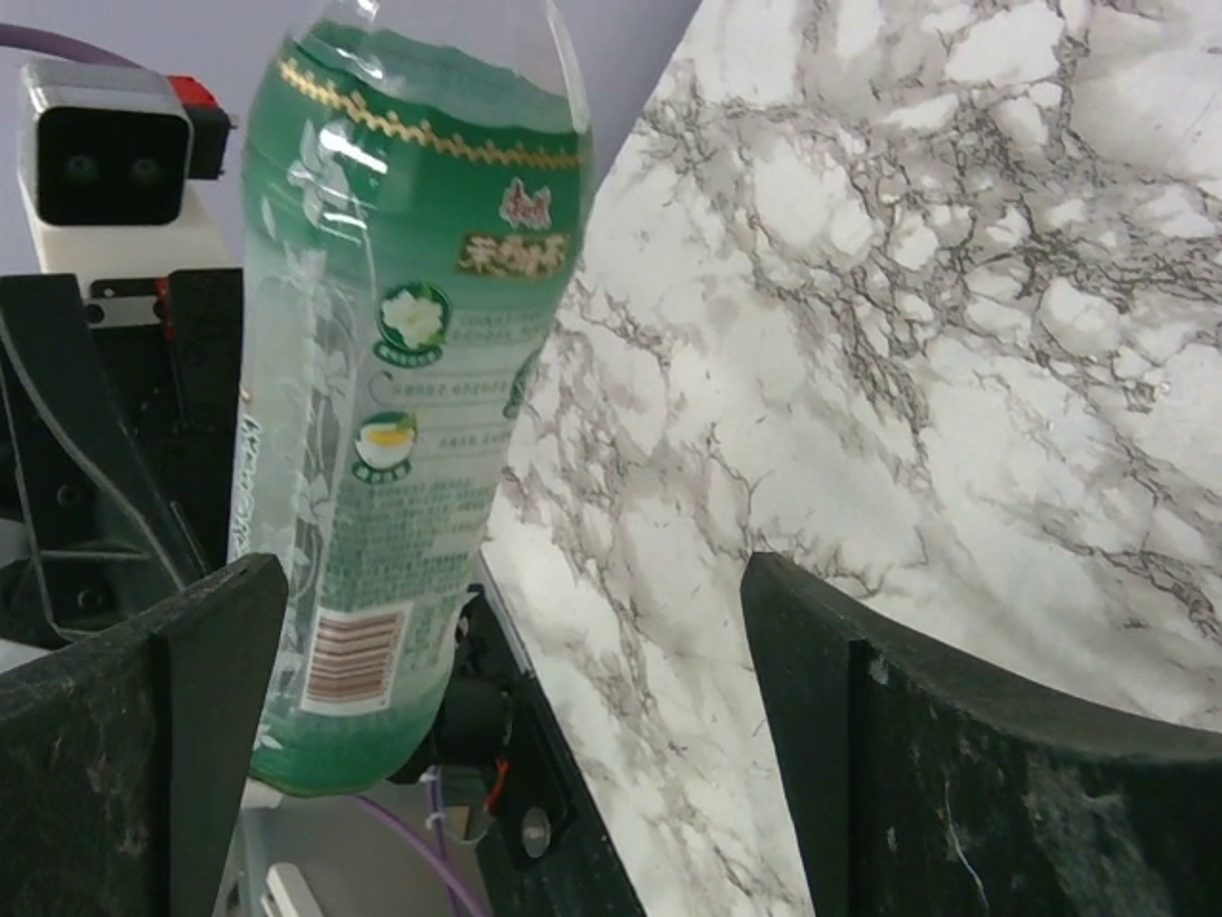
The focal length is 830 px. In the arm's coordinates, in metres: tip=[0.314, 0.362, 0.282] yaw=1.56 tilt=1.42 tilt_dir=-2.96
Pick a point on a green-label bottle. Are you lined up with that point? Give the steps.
Green-label bottle: at (419, 125)
Where the gripper would land, going straight down: (1121, 701)
Error right in the picture ≈ 0.036 m (as if seen from straight overhead; perspective puts the point's pixel left of the landing spot)
Error up in the picture ≈ 0.049 m
Picture right, in the arm's axes = (cos(yaw), sin(yaw)) = (cos(1.56), sin(1.56)) = (0.011, 1.000)
Picture up, in the arm's axes = (-sin(yaw), cos(yaw)) = (-1.000, 0.011)
Move = error right × picture right + error up × picture up = 0.036 × (0.011, 1.000) + 0.049 × (-1.000, 0.011) = (-0.049, 0.037) m
New position = tip + move = (0.314, 0.362) + (-0.049, 0.037) = (0.265, 0.399) m
Length of the move = √((-0.049)² + 0.037²) = 0.061 m
Lined up (within 0.02 m)? 0.061 ≥ 0.02, so no
